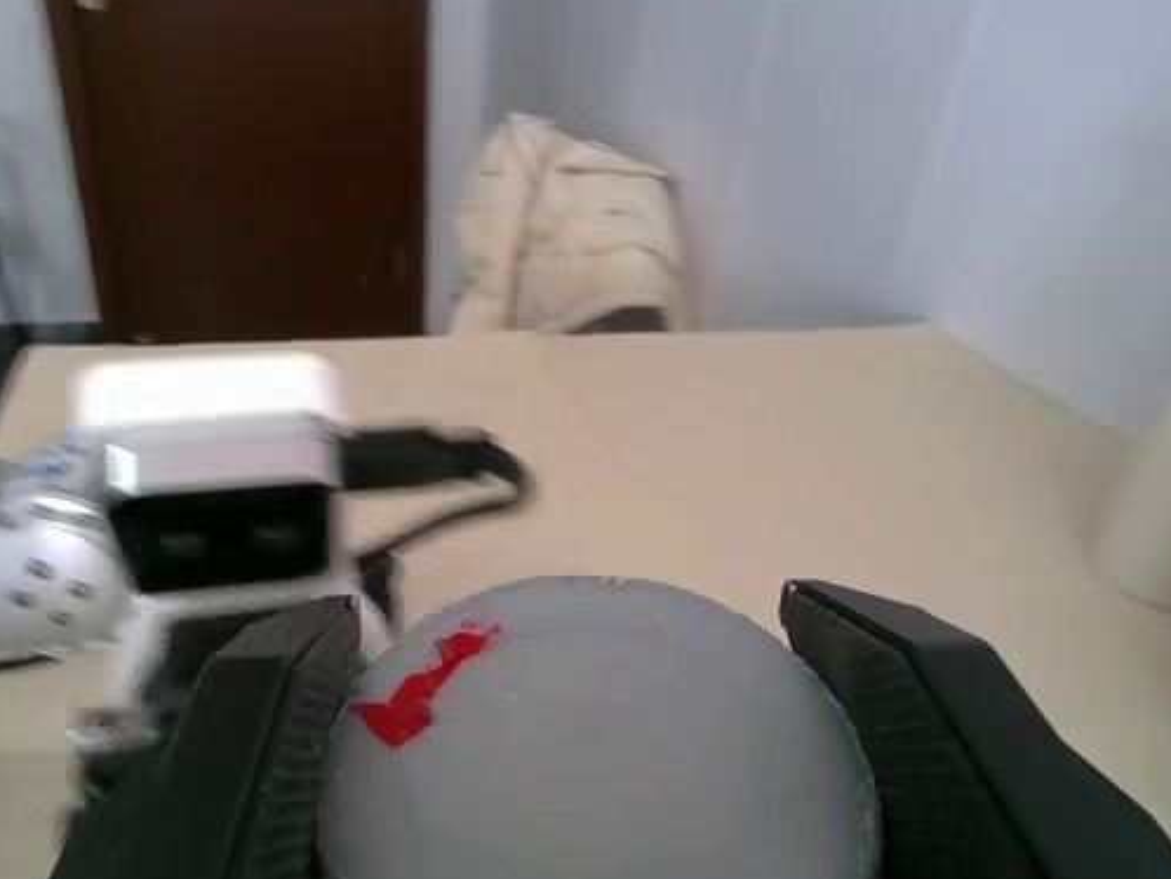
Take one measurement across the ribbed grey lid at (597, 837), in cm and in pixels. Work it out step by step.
Actual size: about 4.5 cm
Edges: (323, 837), (878, 837)
Apparent size = 878 - 323 = 555 px
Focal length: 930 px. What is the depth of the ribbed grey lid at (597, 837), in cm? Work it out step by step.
Depth = focal length * actual size / apparent size = 930 * 4.5 / 555 = 7.5 cm
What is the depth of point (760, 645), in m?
0.090
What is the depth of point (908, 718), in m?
0.074
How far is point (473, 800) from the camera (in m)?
0.077
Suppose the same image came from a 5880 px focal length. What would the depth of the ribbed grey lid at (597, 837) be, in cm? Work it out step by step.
Depth = focal length * actual size / apparent size = 5880 * 4.5 / 555 = 47.7 cm
